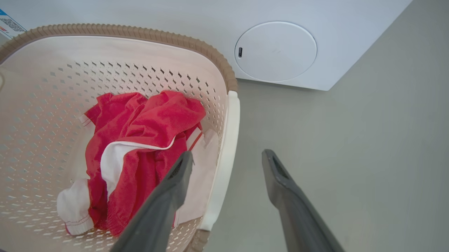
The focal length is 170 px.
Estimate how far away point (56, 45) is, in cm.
20.2
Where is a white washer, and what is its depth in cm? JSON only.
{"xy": [333, 21], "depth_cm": 16.8}
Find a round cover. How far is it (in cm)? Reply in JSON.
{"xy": [277, 53], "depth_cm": 22.5}
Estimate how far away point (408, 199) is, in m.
0.234
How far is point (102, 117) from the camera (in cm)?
28.3
